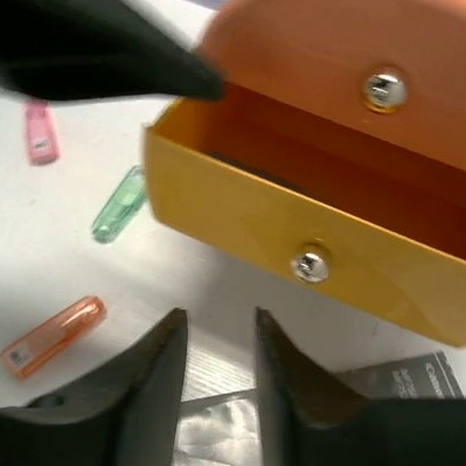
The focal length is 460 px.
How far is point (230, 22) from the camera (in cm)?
23.7
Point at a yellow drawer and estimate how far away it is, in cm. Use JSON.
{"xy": [394, 240], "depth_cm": 22.6}
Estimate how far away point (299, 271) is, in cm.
25.4
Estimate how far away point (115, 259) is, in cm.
40.1
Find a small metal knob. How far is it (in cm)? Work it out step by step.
Location: (385, 94)
Endpoints: (381, 70), (389, 112)
Apparent size = √((389 − 381)² + (112 − 70)²) = 43 px
True size ≈ 2.1 cm
Depth = focal length × true size / apparent size = 460 × 2.1 / 43 = 22.5 cm
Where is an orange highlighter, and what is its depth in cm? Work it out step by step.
Location: (30, 350)
Endpoints: (7, 367), (103, 303)
Apparent size = √((103 − 7)² + (367 − 303)²) = 115 px
True size ≈ 8.4 cm
Depth = focal length × true size / apparent size = 460 × 8.4 / 115 = 33.6 cm
